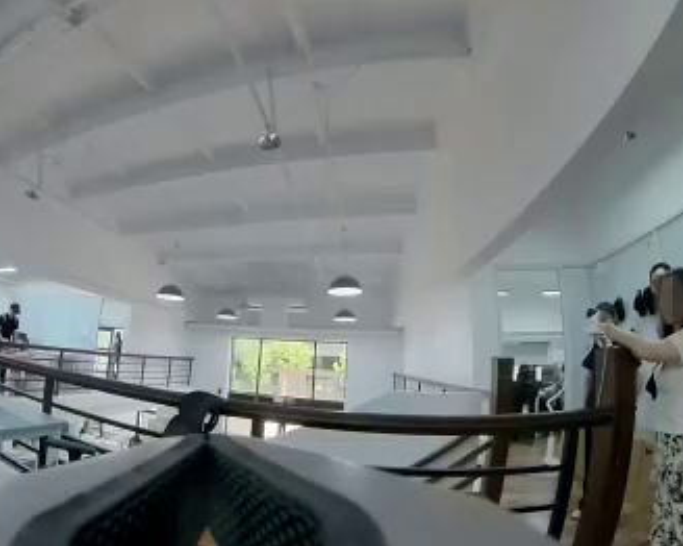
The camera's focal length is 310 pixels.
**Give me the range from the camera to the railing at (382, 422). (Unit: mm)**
1296 mm

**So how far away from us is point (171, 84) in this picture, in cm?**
245.0 cm

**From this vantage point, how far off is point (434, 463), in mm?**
2492 mm

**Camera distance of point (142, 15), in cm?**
171.7 cm

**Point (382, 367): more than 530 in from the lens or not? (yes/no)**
No

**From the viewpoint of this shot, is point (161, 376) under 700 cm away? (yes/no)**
Yes

